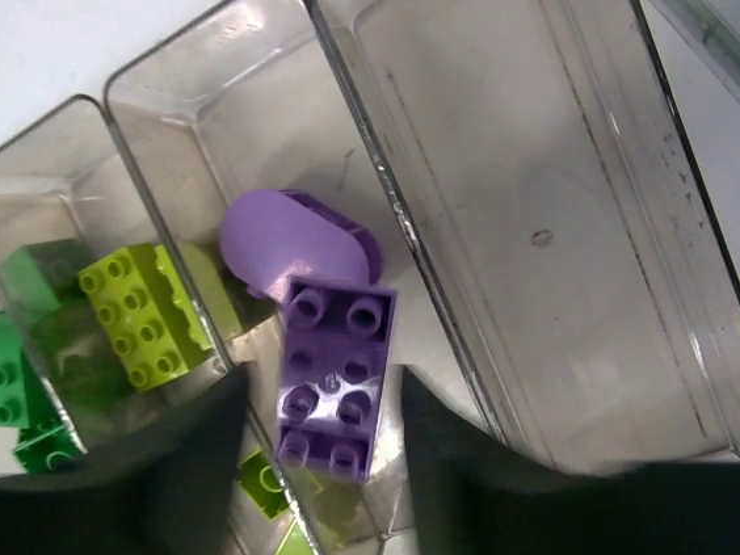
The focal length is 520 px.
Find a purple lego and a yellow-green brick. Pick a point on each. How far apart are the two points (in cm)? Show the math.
Purple lego: at (337, 322), depth ≈ 15.8 cm
Yellow-green brick: at (130, 295), depth ≈ 23.4 cm
Gap across the image ≈ 9.5 cm
Depth gap = 23.4 - 15.8 = 7.6 cm
Distance = √(gap across the image² + depth gap²) = √(9.5² + 7.6²) = 12.2 cm
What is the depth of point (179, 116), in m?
0.220
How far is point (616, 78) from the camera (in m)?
0.188
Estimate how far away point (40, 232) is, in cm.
23.1
